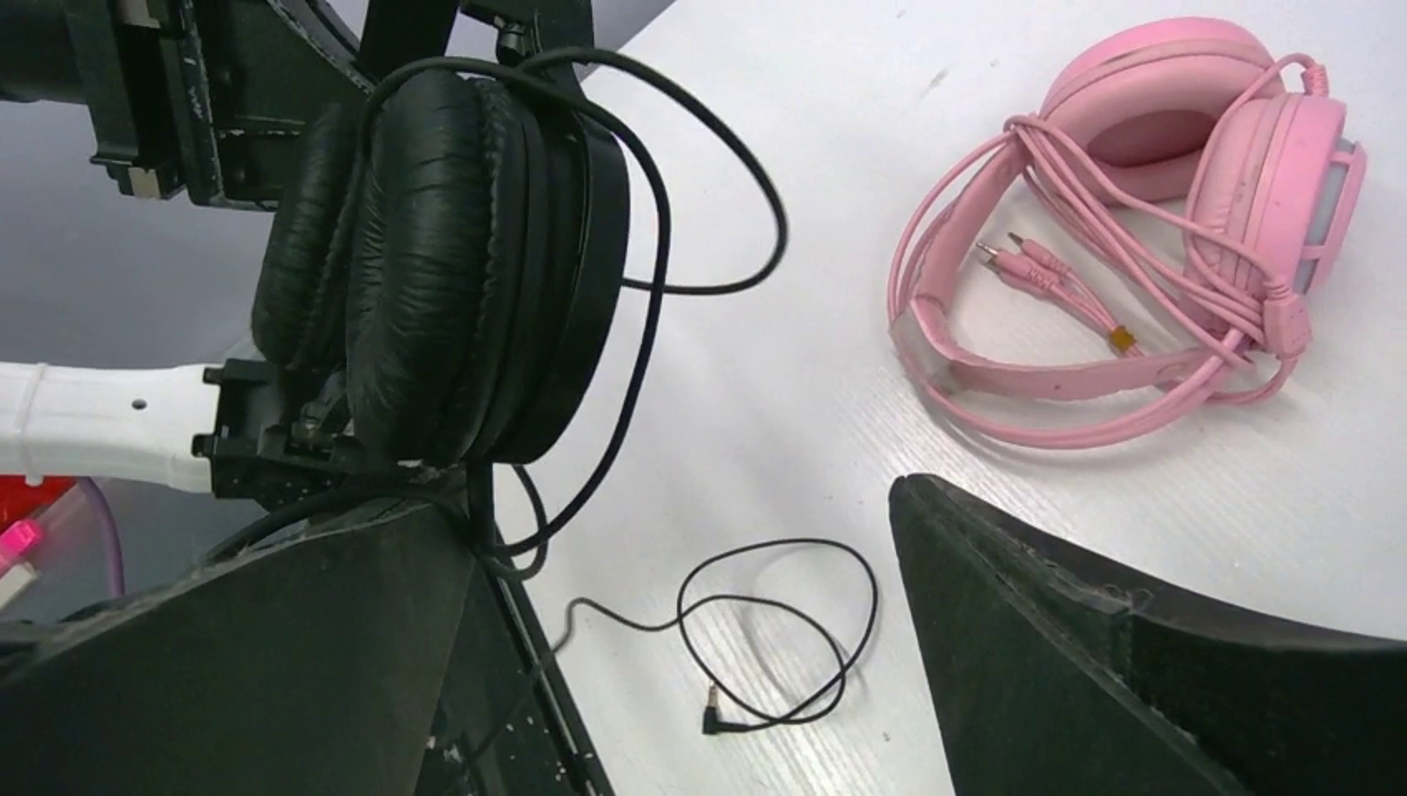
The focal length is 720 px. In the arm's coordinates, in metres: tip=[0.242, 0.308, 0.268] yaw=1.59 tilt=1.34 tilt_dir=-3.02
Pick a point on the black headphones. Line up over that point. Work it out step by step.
Black headphones: at (442, 274)
Going straight down, the gripper lands at: (899, 632)
Error right in the picture ≈ -0.014 m
Error up in the picture ≈ 0.016 m
Picture right, in the arm's axes = (cos(yaw), sin(yaw)) = (cos(1.59), sin(1.59)) = (-0.019, 1.000)
Picture up, in the arm's axes = (-sin(yaw), cos(yaw)) = (-1.000, -0.019)
Move = error right × picture right + error up × picture up = -0.014 × (-0.019, 1.000) + 0.016 × (-1.000, -0.019) = (-0.016, -0.014) m
Goal = tip + move = (0.242, 0.308) + (-0.016, -0.014) = (0.226, 0.294) m
Length of the move = √((-0.016)² + (-0.014)²) = 0.021 m
Lined up before the move (within 0.02 m)? 0.021 ≥ 0.02, so no
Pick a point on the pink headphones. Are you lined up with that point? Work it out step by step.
Pink headphones: at (1170, 120)
Going straight down, the gripper lands at: (899, 632)
Error right in the picture ≈ 0.165 m
Error up in the picture ≈ 0.217 m
Picture right, in the arm's axes = (cos(yaw), sin(yaw)) = (cos(1.59), sin(1.59)) = (-0.019, 1.000)
Picture up, in the arm's axes = (-sin(yaw), cos(yaw)) = (-1.000, -0.019)
Move = error right × picture right + error up × picture up = 0.165 × (-0.019, 1.000) + 0.217 × (-1.000, -0.019) = (-0.220, 0.161) m
Goal = tip + move = (0.242, 0.308) + (-0.220, 0.161) = (0.022, 0.469) m
Length of the move = √((-0.220)² + 0.161²) = 0.273 m
Lined up (within 0.02 m)? 0.273 ≥ 0.02, so no
